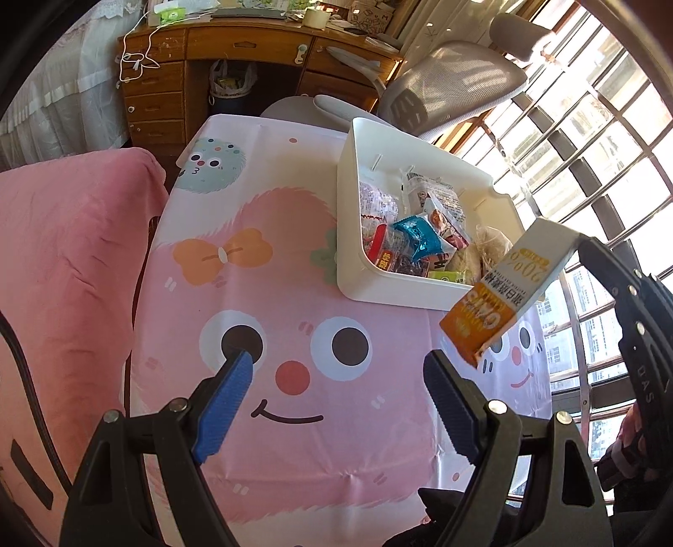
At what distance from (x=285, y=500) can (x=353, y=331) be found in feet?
0.650

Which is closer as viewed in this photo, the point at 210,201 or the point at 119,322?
the point at 210,201

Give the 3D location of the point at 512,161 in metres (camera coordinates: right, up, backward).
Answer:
(0.530, 0.370, -0.572)

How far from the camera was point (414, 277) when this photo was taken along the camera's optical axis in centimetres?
22.1

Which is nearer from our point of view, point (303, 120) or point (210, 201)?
point (210, 201)

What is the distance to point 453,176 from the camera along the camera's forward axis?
1.291ft

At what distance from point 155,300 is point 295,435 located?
19.6cm

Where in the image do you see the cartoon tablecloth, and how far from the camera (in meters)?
[261,294], 0.263 meters

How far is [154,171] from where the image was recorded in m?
0.473

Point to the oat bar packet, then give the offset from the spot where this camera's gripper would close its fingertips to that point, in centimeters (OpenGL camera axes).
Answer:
(507, 294), offset (10.9, 2.9, -0.7)

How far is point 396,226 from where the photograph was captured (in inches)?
11.92

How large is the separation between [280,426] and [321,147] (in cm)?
39.9

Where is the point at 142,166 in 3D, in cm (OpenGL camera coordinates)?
(-44.4, 27.3, -42.7)

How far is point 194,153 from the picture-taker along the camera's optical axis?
0.306 meters

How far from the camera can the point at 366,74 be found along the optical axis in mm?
727

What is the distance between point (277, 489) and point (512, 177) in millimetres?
870

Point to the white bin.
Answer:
[348,235]

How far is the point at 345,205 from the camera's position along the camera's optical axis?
11.42 inches

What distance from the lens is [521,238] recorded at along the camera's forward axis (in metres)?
0.150

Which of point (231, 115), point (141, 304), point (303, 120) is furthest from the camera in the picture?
point (303, 120)
